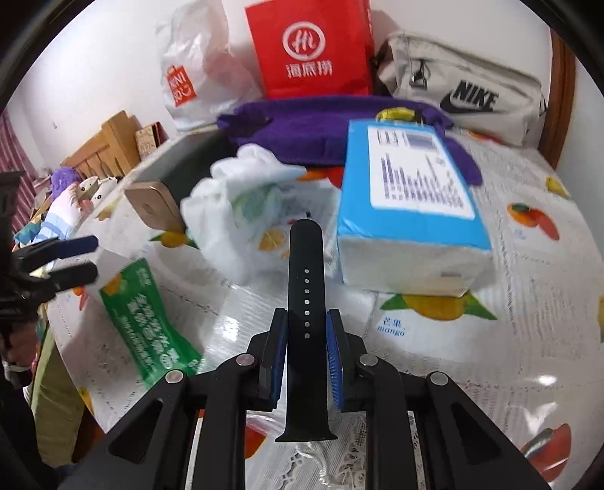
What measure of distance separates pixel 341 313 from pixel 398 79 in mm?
438

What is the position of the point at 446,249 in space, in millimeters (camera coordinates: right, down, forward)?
(71, -3, 103)

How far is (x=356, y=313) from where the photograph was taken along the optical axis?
142 mm

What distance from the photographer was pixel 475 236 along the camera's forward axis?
10.0 cm

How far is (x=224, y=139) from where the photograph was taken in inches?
9.45

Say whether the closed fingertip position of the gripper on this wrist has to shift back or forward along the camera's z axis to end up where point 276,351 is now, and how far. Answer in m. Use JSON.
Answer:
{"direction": "back", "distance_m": 0.044}

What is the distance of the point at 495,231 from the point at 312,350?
0.20 metres

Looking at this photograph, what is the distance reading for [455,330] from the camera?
0.12 metres

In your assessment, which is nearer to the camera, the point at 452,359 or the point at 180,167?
the point at 452,359

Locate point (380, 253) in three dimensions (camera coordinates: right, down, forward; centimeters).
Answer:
(3.8, -0.2, 11.6)

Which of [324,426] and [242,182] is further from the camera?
[242,182]

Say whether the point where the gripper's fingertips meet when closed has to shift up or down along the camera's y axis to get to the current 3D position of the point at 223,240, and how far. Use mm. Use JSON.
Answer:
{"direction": "up", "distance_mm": 46}

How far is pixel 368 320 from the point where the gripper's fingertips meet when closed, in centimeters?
3.8

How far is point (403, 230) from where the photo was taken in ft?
0.35

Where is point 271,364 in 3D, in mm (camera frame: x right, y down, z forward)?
(-13, 39, 77)

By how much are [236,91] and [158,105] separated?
19.57 inches

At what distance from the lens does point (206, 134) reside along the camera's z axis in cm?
23.3

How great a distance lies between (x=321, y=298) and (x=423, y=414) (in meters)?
0.08

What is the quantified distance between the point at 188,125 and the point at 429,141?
558mm

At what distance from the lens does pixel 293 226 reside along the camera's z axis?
15.3 centimetres

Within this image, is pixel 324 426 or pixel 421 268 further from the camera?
pixel 421 268

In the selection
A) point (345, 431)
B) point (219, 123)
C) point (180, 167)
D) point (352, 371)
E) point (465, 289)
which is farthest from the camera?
point (219, 123)

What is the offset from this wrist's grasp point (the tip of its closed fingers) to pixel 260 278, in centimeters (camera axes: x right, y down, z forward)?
(-3.5, -2.0, 4.0)

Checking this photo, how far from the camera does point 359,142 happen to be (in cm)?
16.6

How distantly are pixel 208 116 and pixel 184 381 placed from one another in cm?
54.3

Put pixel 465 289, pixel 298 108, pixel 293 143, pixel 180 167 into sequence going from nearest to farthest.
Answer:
1. pixel 465 289
2. pixel 180 167
3. pixel 293 143
4. pixel 298 108

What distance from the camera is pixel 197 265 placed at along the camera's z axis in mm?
187
